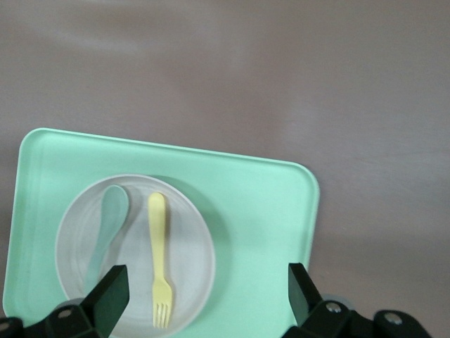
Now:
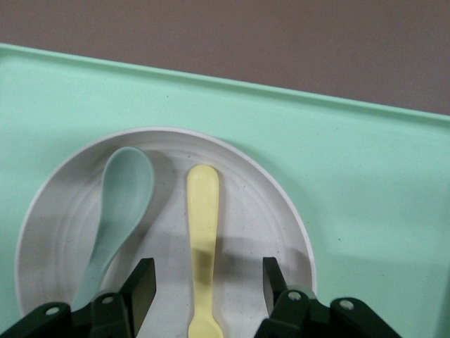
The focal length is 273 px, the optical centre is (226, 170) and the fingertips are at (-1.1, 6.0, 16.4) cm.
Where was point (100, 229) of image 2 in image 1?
[100, 231]
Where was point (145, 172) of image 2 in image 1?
[123, 198]
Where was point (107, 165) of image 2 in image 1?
[103, 195]
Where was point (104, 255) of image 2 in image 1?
[103, 245]
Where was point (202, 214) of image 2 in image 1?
[156, 220]
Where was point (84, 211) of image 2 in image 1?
[92, 221]
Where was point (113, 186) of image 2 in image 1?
[106, 207]
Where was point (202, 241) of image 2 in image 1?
[156, 235]
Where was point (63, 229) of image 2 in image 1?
[80, 232]
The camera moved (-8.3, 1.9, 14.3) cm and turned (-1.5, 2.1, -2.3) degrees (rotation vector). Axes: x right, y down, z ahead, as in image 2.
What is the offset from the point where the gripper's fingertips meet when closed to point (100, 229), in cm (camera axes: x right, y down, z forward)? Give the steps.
In image 1: (100, 231)
Lens distortion: small
With the camera's turn undone = (100, 231) rotated by (1.5, -2.1, 2.3) degrees = (86, 219)
Disparity in x = 86 - 100 = -14 px
Pixels from centre = 86 - 226 = -140 px
Depth = (focal length × move right - pixels from centre × move ahead) / disparity = (273 × (-8.3) - (-140) × 14.3) / (-14) = (-2265.9 - (-2002)) / (-14) = -263.9 / (-14) = 18.8 cm
Right of the camera ≈ -8.8 cm
Down from the camera ≈ 4.2 cm
Offset = (right, down, depth) - fingertips = (-8.8, 4.2, 18.8) - (-1.1, 6.0, 16.4) = (-7.7, -1.8, 2.4) cm
If I closed now, would that point be between the fingertips? no
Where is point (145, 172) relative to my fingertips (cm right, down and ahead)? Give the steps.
In image 1: (123, 198)
Lens distortion: small
With the camera's turn undone = (123, 198) rotated by (1.5, -2.1, 2.3) degrees = (111, 187)
Disparity in x = 111 - 145 = -34 px
Pixels from centre = 111 - 226 = -115 px
Depth = (focal length × move right - pixels from centre × move ahead) / disparity = (273 × (-8.3) - (-115) × 14.3) / (-34) = (-2265.9 - (-1644.5)) / (-34) = -621.4 / (-34) = 18.3 cm
Right of the camera = (x - centre x) × depth / focal length = (145 - 226) × 18.3 / 273 = -5.4 cm
Down from the camera = (y - centre y) × depth / focal length = (172 - 170) × 18.3 / 273 = 0.1 cm
Offset = (right, down, depth) - fingertips = (-5.4, 0.1, 18.3) - (-1.1, 6.0, 16.4) = (-4.3, -5.9, 1.9) cm
If I closed now, would that point be between the fingertips? no
